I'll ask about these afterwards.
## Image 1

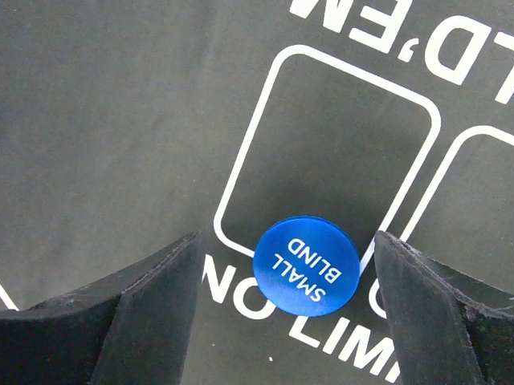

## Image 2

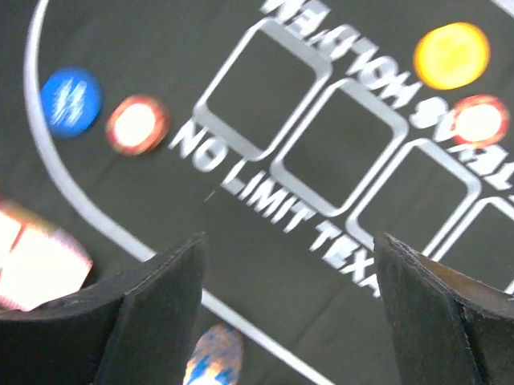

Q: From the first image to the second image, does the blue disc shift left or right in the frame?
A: left
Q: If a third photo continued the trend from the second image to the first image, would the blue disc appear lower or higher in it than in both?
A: lower
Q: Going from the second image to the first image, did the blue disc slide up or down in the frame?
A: down
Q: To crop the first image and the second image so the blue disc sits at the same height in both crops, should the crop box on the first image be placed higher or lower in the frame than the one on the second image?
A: lower
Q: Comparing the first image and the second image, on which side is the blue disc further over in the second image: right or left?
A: left
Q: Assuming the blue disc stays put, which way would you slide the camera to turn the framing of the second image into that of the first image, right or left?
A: left
